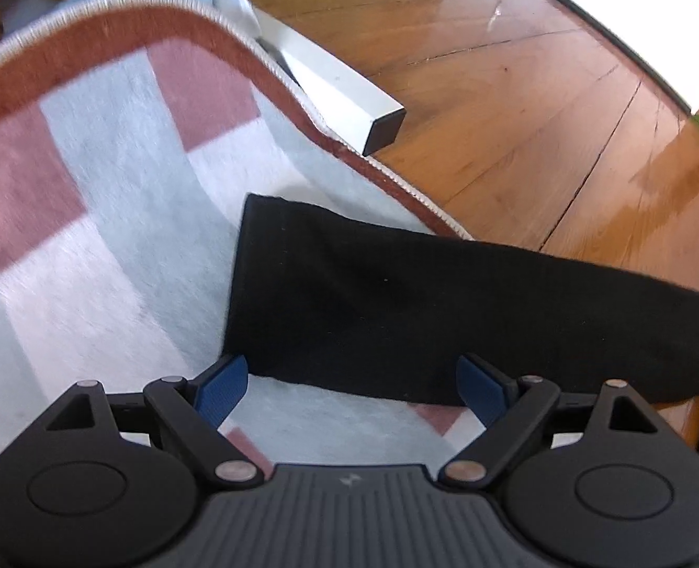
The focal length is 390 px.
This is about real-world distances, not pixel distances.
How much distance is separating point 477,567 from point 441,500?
0.015 meters

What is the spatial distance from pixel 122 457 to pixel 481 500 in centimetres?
6.3

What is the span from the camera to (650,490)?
4.4cm

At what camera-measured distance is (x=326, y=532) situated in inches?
1.86

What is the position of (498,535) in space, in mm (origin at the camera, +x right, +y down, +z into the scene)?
(21, 36, 44)

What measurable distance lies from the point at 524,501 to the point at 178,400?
76 mm

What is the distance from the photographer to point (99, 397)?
0.079 m

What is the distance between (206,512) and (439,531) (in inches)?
1.38

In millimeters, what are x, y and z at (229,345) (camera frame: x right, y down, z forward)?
(-49, 25, 154)

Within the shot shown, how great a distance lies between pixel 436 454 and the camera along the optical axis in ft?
0.487

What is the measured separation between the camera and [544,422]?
0.080 metres

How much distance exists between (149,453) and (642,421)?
0.352ft

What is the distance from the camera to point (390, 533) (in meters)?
0.047

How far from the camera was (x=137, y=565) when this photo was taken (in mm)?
37

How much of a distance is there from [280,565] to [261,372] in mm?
116

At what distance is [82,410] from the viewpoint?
7.7 cm

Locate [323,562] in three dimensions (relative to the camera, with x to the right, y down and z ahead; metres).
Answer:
(-0.003, 0.037, 0.042)

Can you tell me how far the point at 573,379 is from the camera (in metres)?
0.173
